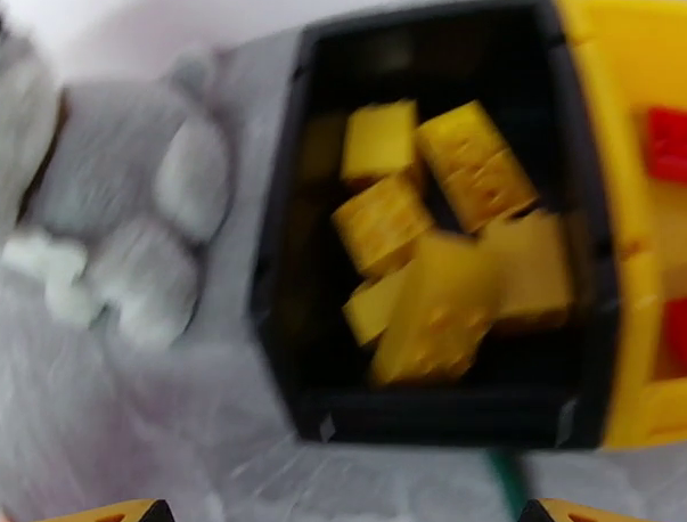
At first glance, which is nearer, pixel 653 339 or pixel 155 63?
pixel 653 339

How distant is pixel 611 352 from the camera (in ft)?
0.408

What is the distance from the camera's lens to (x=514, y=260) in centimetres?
17.7

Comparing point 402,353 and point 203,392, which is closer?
point 402,353

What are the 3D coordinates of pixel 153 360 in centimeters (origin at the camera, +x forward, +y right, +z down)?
(26.5, -11.3, 5.8)

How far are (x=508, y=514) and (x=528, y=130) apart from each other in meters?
0.182

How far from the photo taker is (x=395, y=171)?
21.2cm

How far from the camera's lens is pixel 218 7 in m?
0.315

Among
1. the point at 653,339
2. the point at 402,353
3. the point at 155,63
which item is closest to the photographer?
the point at 653,339

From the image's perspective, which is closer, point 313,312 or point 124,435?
point 313,312

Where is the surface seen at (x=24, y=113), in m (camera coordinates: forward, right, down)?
(0.156, -0.131, -0.063)

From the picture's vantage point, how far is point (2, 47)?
0.142 metres

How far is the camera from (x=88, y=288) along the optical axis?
218 mm

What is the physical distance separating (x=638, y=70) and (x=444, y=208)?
0.124 metres

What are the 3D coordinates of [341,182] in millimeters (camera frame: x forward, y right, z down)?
(219, -1, -36)

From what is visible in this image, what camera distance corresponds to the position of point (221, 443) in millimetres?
229

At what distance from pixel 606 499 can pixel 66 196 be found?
10.61 inches

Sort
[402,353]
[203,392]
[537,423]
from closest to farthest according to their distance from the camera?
[537,423] → [402,353] → [203,392]

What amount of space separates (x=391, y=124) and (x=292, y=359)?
12.0 centimetres

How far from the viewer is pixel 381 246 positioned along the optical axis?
0.629 feet

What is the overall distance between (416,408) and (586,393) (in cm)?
6.0

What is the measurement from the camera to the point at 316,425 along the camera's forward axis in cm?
17.7
